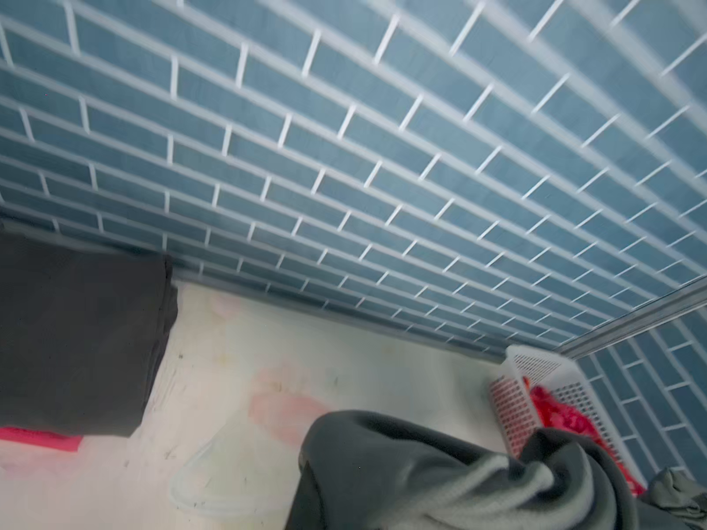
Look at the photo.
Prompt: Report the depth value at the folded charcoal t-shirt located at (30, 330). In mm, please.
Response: Estimated at 289 mm.

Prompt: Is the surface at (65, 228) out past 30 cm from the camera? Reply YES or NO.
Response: YES

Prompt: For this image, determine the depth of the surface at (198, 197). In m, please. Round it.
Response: It's about 0.42 m away.

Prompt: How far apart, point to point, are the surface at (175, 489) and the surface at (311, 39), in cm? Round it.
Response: Just about 49 cm.

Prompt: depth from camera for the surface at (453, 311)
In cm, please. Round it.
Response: Roughly 67 cm from the viewpoint.

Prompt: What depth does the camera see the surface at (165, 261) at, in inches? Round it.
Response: The camera is 16 in from the surface at (165, 261).

